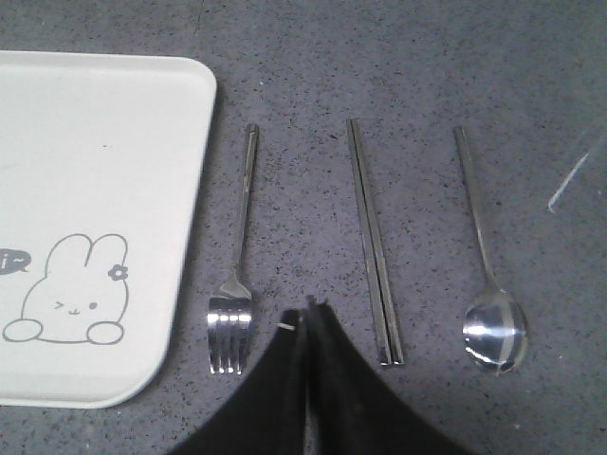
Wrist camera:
1. left/right distance from the fingertips to the spoon at pixel column 494, row 321
right: 10.9 cm
2. Aligning with the white plate at pixel column 104, row 133. Lateral correction? Vertical correction?
left: 15.0 cm, then up: 0.6 cm
3. How far should the end effector advance along its axis to be level with the spoon at pixel column 494, row 321?
13.8 cm
4. How far is the white plate at pixel column 104, row 133 in front of your fingers, counting only the direction they point?
25.0 cm
5. What's the forward offset of the fork at pixel column 229, row 317 from the fingertips along the tool axis?
13.5 cm
6. Does the end effector have to travel left to line up with the fork at pixel column 229, row 317?
yes
